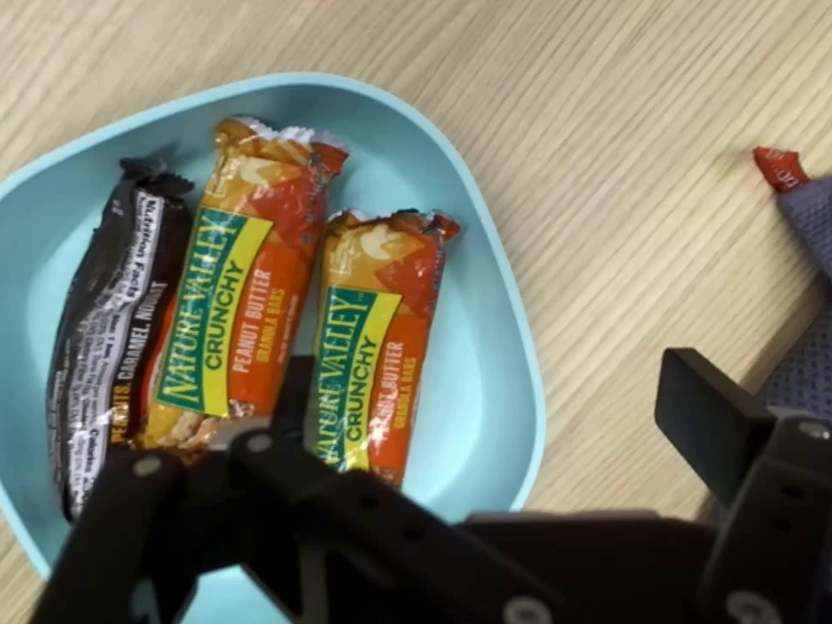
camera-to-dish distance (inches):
8.4
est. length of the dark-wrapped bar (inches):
4.7
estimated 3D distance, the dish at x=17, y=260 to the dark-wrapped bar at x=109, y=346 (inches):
1.7
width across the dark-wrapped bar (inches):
1.2
